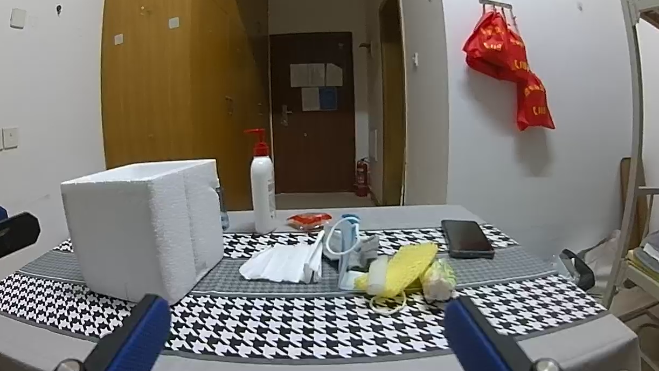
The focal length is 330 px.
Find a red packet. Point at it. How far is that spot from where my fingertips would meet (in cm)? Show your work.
Where the fingertips would meet: at (309, 293), depth ≈ 12.9 cm
Red packet: at (309, 219), depth ≈ 64.9 cm
Forward = object depth - fingertip depth = 64.9 - 12.9 = 52.0 cm
Right of the fingertips ≈ 0.5 cm
Down from the fingertips ≈ -0.4 cm
Straight-line distance = sqrt(forward^2 + right^2 + down^2) = sqrt(52.0^2 + 0.5^2 + (-0.4)^2) = 52.0 cm
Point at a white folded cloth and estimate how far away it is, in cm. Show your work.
Pixel: (282, 262)
Edge pixels: (244, 278), (322, 255)
Span in pixels = sqrt((322 - 244)^2 + (278 - 255)^2) = 81 px
Actual span ≈ 12.1 cm
Distance from the camera = focal length * actual span / span in pixels = 330 * 12.1 / 81 = 49.3 cm
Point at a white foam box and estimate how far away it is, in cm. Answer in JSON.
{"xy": [145, 227], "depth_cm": 35.2}
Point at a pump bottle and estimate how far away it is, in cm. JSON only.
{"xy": [262, 184], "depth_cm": 61.4}
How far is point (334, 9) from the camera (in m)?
3.68
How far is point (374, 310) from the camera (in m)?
0.36
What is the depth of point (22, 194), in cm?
102.3
